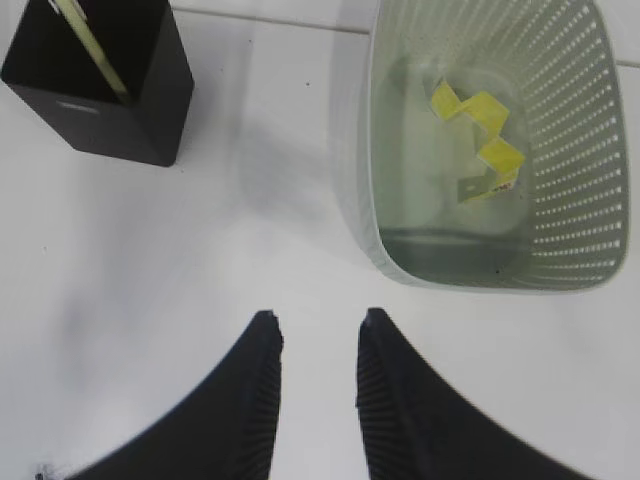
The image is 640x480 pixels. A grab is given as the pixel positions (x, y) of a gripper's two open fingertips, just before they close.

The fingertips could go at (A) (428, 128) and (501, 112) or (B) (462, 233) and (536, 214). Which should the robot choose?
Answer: A

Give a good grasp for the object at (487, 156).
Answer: [[424, 134], [487, 89]]

